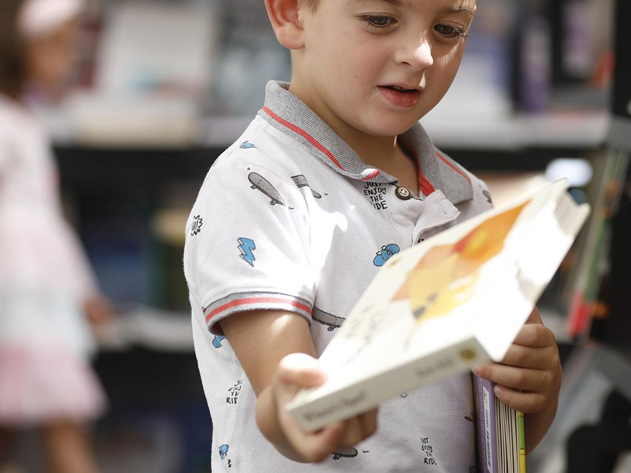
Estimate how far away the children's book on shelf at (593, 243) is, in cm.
172.3
